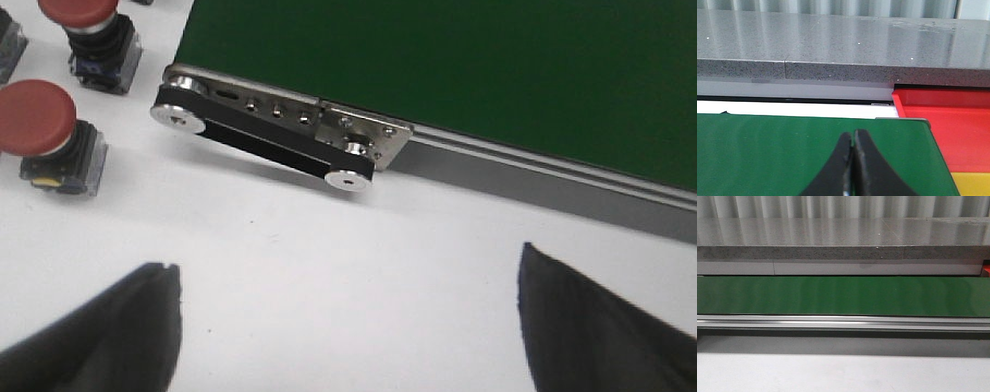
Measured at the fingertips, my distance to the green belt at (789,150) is 8.6 inches.
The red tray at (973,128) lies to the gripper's right.
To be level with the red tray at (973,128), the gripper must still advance 13.0 inches.
